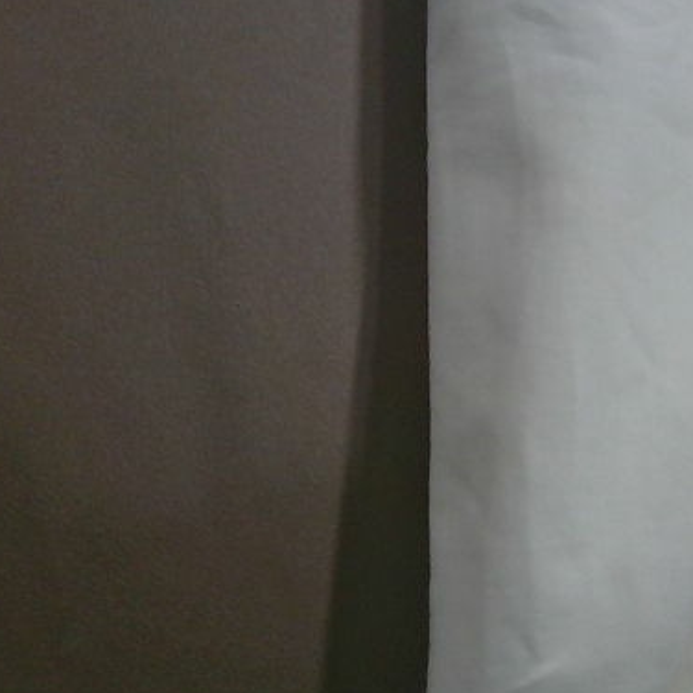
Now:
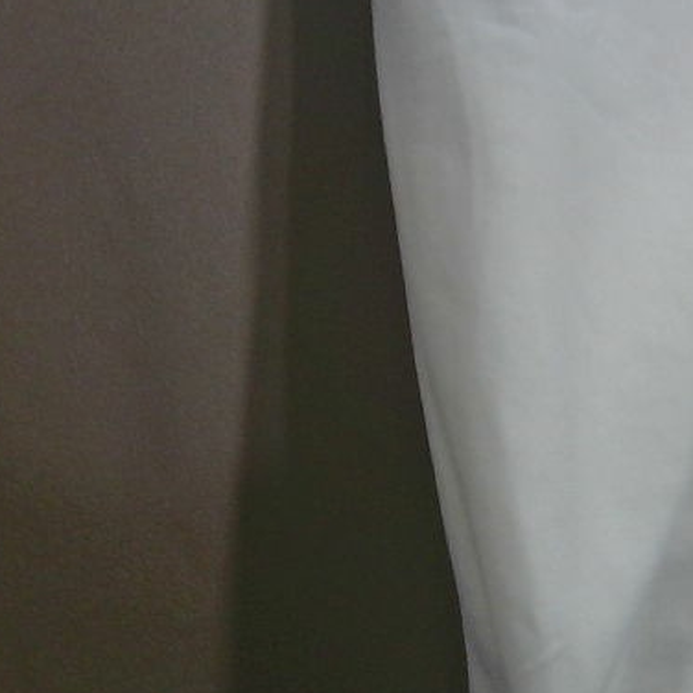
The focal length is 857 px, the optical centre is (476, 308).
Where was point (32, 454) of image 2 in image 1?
[119, 491]
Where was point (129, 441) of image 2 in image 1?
[218, 478]
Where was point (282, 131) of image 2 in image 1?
[372, 154]
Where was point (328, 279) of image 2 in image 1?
[419, 307]
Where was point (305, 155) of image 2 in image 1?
[395, 178]
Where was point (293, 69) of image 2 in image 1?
[383, 89]
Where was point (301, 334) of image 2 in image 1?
[391, 365]
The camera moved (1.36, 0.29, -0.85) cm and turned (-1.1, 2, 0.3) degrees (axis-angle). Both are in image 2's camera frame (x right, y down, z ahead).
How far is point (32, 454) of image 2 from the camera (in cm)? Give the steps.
In image 1: (119, 491)
Lens distortion: small
Corrected for the turn = (119, 491) rotated by (1.1, -2, -0.3) degrees = (86, 478)
Shift in x = 86 - 32 = 54 px
Pixels from centre = 86 - 476 = -390 px
Depth = (focal length * move right - pixels from centre * move ahead) / shift = (857 * 1.36 - (-390) * (-0.85)) / 54 = (1165.52 - 331.5) / 54 = 834.02 / 54 = 15.4 cm
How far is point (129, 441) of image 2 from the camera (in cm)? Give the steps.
In image 1: (218, 478)
Lens distortion: small
Corrected for the turn = (218, 478) rotated by (1.1, -2, -0.3) degrees = (187, 464)
Shift in x = 187 - 129 = 58 px
Pixels from centre = 187 - 476 = -289 px
Depth = (focal length * move right - pixels from centre * move ahead) / shift = (857 * 1.36 - (-289) * (-0.85)) / 58 = (1165.52 - 245.65) / 58 = 919.87 / 58 = 15.9 cm
